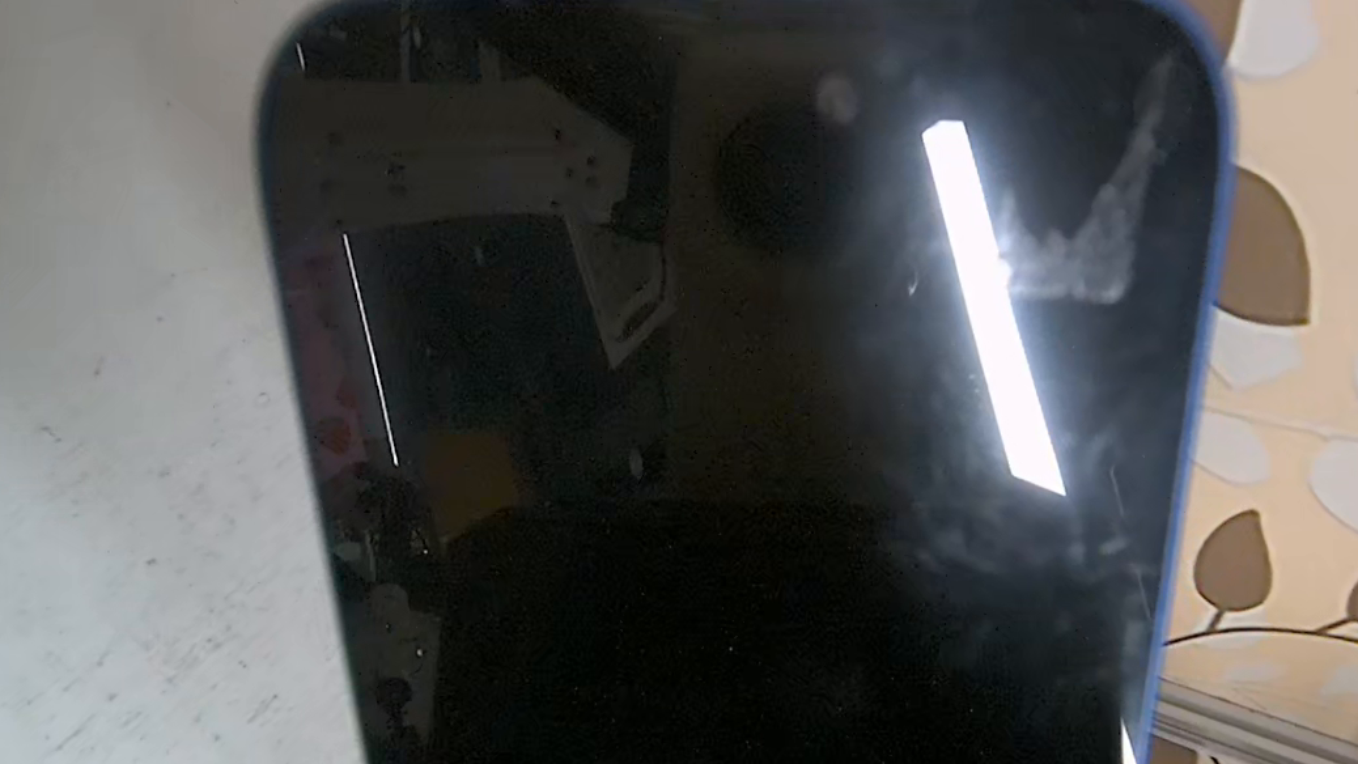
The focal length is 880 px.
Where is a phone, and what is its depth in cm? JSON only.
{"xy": [731, 486], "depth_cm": 7.5}
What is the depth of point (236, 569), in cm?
18.9
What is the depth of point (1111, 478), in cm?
7.4
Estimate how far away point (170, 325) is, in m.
0.171
